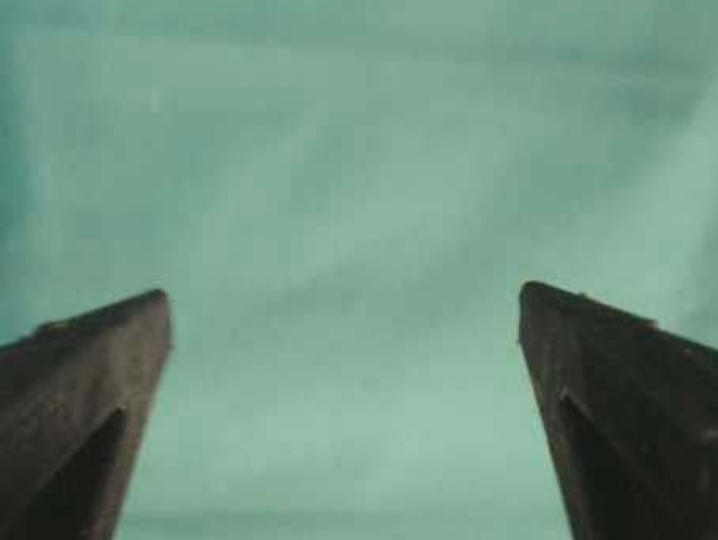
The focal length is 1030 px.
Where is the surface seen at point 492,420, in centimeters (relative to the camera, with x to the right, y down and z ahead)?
(5.4, 6.1, 41.7)

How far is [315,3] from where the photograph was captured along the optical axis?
0.349 meters

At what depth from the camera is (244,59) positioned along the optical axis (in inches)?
14.13

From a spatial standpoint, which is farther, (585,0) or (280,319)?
(280,319)

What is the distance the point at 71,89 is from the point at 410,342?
15.8 cm

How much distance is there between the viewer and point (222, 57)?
1.178 ft

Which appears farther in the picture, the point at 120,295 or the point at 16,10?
the point at 120,295

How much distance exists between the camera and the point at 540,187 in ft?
1.224

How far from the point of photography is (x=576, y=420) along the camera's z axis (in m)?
0.138

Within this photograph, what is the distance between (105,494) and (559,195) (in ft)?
0.886

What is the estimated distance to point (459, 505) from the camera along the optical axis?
435 millimetres

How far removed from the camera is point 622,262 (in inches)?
15.09

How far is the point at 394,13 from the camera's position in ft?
1.147

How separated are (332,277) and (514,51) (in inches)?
4.26

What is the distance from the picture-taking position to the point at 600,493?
12.9 centimetres

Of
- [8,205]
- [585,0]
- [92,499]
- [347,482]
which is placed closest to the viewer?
[92,499]

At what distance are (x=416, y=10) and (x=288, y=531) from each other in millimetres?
230

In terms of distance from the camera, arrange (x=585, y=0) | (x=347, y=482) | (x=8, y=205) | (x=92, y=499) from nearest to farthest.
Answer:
(x=92, y=499)
(x=585, y=0)
(x=8, y=205)
(x=347, y=482)

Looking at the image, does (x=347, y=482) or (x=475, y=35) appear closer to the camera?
(x=475, y=35)

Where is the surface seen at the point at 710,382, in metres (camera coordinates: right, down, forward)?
(0.037, 0.012, 0.109)

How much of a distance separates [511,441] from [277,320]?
10.8cm

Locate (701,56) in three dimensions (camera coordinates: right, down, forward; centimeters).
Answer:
(11.6, -7.2, 34.9)

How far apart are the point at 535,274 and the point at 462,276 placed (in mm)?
27
